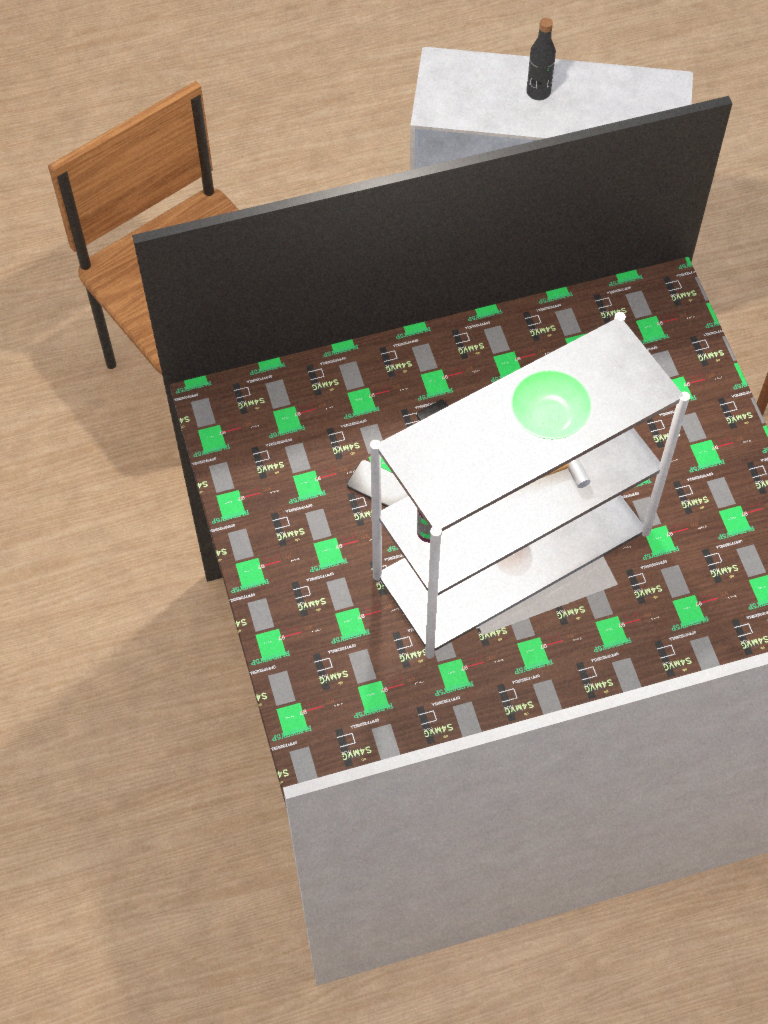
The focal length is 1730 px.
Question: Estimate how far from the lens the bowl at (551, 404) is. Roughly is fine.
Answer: 298 cm

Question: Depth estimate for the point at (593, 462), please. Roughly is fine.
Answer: 322 cm

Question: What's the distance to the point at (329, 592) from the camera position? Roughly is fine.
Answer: 338 cm

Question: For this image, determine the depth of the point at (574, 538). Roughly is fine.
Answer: 342 cm

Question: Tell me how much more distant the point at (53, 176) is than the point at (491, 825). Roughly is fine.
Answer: 78 cm

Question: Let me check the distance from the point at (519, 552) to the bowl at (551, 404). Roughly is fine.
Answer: 51 cm

